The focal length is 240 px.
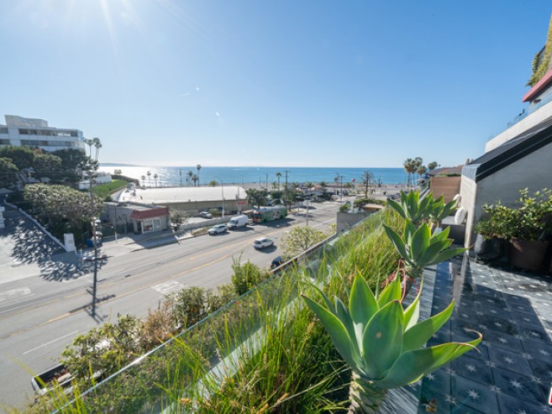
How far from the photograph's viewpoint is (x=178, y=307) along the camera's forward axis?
22.6 feet

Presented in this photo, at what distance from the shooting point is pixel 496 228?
5.35m

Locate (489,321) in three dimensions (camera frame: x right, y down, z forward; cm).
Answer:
(327, 174, 354)

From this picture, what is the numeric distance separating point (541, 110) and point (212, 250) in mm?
25709

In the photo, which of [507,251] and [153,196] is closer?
[507,251]

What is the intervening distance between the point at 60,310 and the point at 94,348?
12.2 metres

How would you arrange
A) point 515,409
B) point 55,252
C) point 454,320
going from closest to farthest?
point 515,409 < point 454,320 < point 55,252

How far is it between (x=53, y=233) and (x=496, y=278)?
36.7 metres

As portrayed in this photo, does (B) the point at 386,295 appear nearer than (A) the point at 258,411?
No

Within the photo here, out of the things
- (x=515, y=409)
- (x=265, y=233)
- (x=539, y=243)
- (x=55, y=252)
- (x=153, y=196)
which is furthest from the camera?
(x=153, y=196)

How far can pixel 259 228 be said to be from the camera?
1394 inches

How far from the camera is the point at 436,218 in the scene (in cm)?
500

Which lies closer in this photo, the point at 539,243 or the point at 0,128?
the point at 539,243

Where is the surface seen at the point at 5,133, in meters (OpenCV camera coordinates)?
(-60.87, -16.52, 57.42)

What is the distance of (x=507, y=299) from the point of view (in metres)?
4.10

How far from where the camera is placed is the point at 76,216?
88.3 ft

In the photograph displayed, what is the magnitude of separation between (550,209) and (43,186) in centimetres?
4414

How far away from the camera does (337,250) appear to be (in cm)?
383

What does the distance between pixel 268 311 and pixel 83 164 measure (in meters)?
69.7

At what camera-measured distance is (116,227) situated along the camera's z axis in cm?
3163

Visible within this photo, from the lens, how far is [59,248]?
25.1m

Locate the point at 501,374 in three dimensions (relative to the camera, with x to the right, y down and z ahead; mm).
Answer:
(2543, 1881, 2608)

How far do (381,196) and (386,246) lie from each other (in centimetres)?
6902
